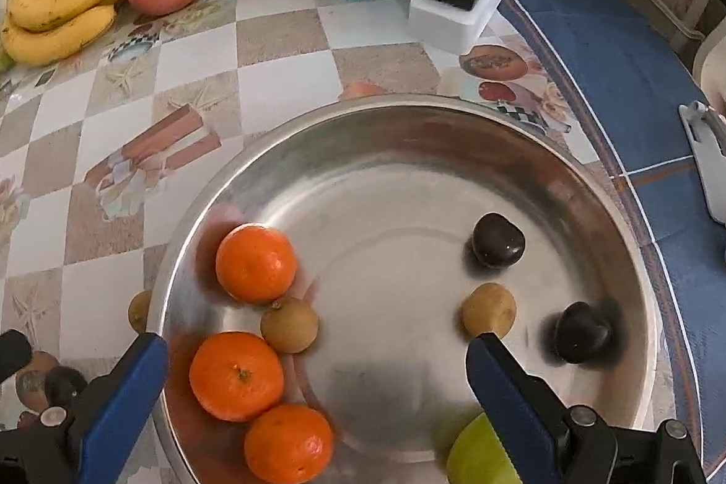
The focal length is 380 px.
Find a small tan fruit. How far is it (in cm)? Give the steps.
Location: (290, 326)
Edges: (270, 306), (309, 345)
Size in the image = sqrt((309 - 270)**2 + (345 - 306)**2) = 55 px
Actual size ~ 2.4 cm
Distance = focal length * actual size / size in the image = 380 * 2.4 / 55 = 16.6 cm
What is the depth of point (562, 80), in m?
0.219
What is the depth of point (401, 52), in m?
0.241
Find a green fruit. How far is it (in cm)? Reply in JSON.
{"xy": [479, 469], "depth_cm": 11.4}
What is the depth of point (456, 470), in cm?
12.3
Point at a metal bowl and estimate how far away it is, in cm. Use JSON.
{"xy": [380, 189], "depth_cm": 19.9}
